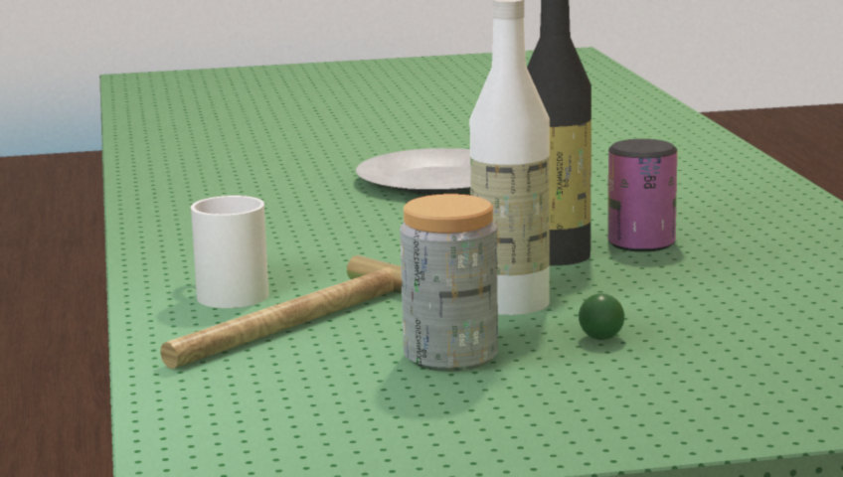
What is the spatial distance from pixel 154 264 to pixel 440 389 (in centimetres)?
48.8

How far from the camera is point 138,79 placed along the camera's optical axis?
112.44 inches

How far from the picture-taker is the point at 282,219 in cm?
202.4

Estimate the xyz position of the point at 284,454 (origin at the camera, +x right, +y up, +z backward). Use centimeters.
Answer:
(-10.8, -17.1, -136.6)

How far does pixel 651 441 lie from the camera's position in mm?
1374

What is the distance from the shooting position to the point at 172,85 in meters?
2.801

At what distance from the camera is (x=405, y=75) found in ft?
9.334

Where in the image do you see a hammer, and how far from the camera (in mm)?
[288, 313], 1637 mm

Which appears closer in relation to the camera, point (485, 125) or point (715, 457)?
point (715, 457)

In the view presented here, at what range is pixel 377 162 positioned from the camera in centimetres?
221.8

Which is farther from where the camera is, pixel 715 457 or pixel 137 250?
pixel 137 250

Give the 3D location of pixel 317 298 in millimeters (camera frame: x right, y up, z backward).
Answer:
(-100, -58, -1666)

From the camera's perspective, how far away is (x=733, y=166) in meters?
2.214

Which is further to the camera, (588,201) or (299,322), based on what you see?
(588,201)

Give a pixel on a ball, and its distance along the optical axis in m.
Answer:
[601,316], 1.579 m

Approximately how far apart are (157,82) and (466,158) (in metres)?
0.780

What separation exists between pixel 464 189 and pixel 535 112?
48.7 centimetres

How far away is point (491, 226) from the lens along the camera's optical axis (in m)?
1.522

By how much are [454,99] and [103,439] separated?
145.6cm
